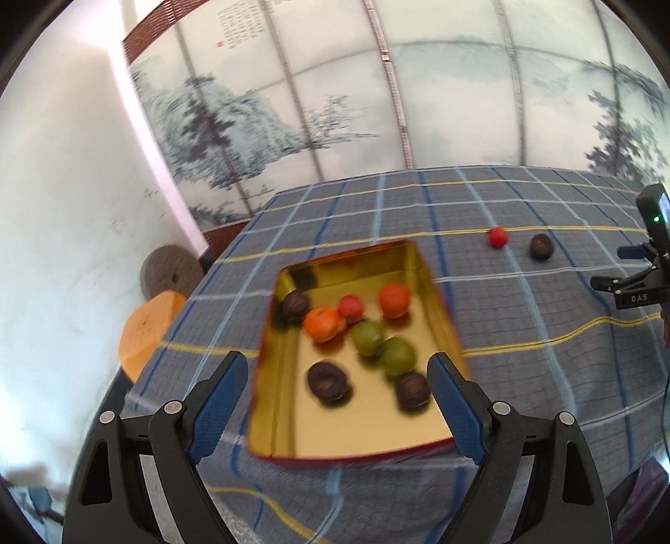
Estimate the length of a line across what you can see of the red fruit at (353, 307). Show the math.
True size ≈ 2.8 cm
Edges: (342, 317), (361, 301)
Apparent size = √((361 - 342)² + (317 - 301)²) = 25 px
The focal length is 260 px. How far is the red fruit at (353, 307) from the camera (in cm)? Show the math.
Distance = focal length × true size / apparent size = 260 × 2.8 / 25 = 29.1 cm
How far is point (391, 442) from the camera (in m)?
0.183
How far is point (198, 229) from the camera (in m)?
1.638
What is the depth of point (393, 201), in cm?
50.9
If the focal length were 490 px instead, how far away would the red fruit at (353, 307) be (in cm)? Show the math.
Distance = focal length × true size / apparent size = 490 × 2.8 / 25 = 54.9 cm
